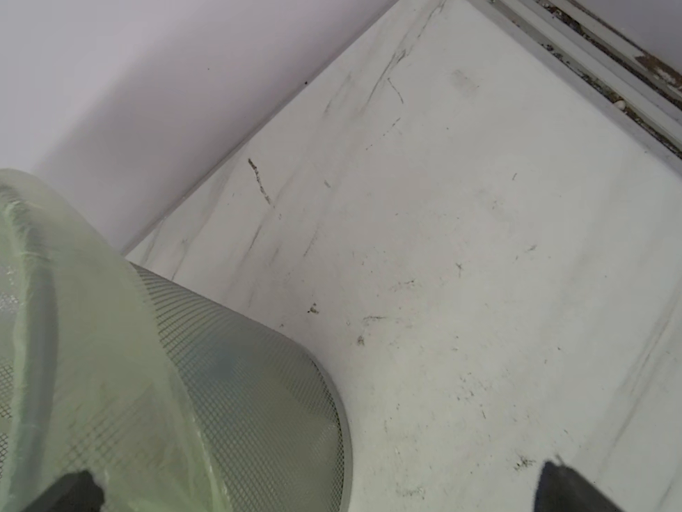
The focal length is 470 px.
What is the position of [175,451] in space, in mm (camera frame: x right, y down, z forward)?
(-70, 75, 196)

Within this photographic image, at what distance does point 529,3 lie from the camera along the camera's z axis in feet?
1.57

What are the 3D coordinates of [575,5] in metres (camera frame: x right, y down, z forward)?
(0.229, -0.231, 0.464)

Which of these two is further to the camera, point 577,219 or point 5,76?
point 5,76

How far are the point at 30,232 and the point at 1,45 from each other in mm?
311

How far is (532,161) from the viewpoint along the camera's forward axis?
388 mm

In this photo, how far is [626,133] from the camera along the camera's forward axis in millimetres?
363

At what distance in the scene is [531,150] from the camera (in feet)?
1.28

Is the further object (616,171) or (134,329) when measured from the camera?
(616,171)

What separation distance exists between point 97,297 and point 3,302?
0.18m

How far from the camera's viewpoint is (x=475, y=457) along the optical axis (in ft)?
1.14

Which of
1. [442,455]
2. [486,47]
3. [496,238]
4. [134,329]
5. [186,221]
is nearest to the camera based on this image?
[134,329]

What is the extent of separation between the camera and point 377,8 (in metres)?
0.53

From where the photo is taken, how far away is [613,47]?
1.423 ft

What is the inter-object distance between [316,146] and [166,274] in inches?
8.97

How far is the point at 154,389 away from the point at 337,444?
20.9cm

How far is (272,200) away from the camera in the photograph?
503 mm

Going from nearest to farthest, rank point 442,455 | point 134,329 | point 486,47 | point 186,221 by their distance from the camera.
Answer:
1. point 134,329
2. point 442,455
3. point 486,47
4. point 186,221

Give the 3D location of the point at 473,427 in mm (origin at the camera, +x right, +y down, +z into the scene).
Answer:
(94, 114, 352)

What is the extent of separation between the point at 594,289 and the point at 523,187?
0.09 m

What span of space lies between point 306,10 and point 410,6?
11.1 cm

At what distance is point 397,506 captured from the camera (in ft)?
1.18
